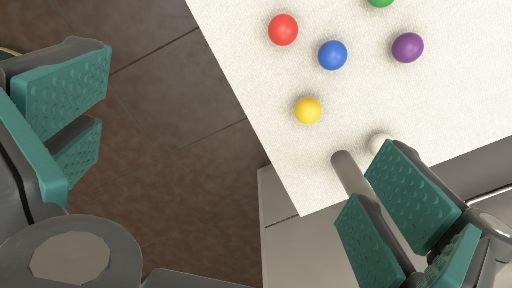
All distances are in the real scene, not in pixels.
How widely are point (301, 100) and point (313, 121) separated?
29 millimetres

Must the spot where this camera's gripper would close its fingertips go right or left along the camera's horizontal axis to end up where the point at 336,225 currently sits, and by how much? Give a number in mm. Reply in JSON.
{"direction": "right", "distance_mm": 45}

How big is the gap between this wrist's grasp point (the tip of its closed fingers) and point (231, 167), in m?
1.27

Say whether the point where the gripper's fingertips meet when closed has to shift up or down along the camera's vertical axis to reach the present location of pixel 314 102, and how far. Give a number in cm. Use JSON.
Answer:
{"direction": "up", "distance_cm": 5.2}

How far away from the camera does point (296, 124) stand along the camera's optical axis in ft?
1.31

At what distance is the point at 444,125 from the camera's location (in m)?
0.41

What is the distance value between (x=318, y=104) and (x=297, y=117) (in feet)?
0.10

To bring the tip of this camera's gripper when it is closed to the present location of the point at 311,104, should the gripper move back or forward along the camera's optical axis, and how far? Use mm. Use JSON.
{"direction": "forward", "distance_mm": 231}

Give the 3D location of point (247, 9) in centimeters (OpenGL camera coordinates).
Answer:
(-1.0, 15.1, -33.9)

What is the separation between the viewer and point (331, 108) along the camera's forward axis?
392 mm

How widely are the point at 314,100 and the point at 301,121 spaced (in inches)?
1.16

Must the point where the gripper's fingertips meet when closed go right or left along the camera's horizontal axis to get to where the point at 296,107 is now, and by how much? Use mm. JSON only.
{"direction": "right", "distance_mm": 56}

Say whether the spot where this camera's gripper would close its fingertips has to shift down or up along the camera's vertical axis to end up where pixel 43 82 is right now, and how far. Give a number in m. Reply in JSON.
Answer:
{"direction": "up", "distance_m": 0.017}

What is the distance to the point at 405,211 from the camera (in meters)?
0.11

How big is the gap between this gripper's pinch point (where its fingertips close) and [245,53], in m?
0.26

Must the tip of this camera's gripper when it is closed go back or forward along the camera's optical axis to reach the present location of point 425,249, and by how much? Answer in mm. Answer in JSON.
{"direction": "back", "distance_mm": 33}

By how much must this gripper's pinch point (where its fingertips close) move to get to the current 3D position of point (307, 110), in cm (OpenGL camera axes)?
(6.7, 4.2, -23.0)

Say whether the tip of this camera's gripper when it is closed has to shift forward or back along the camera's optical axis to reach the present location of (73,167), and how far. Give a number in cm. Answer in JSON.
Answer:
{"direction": "back", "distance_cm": 2.4}

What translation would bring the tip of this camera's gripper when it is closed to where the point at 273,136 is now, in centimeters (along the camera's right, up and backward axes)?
(3.0, 1.2, -27.9)

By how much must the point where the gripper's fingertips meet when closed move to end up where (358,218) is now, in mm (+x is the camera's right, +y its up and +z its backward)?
(51, -30, -2)
